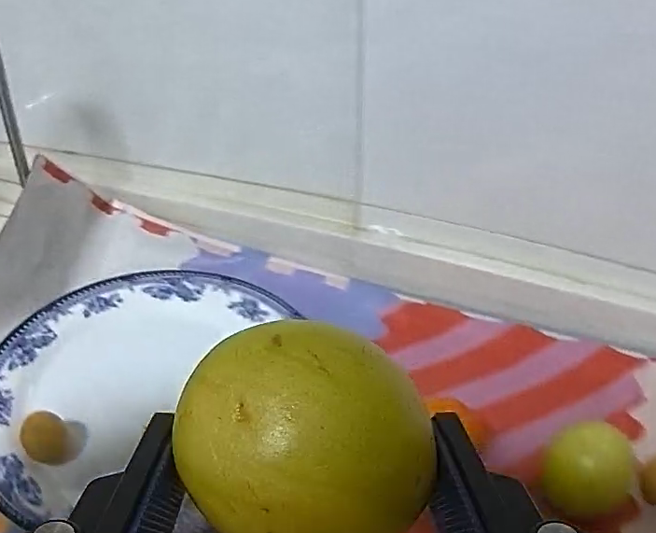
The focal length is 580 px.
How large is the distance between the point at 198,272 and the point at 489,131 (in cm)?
22.0

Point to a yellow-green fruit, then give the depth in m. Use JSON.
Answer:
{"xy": [303, 455], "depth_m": 0.089}

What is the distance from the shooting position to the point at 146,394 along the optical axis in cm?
32.1

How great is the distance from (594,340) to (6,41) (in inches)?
21.07

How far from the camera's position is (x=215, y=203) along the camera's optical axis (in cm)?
42.4

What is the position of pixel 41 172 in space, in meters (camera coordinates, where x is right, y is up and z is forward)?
(-0.206, 0.069, 0.375)

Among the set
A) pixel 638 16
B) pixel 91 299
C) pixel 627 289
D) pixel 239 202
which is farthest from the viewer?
pixel 239 202

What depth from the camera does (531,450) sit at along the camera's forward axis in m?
0.29

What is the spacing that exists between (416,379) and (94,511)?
0.897ft

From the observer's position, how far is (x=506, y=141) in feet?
1.05

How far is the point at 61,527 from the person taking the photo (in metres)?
0.07

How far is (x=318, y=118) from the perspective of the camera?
362 millimetres

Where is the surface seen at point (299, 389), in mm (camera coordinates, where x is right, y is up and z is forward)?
(-5, -20, 94)

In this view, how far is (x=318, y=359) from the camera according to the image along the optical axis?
98 mm

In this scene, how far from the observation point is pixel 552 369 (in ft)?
1.10

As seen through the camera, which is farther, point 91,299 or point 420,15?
point 91,299

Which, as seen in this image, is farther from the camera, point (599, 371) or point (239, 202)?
point (239, 202)

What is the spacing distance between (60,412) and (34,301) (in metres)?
0.12
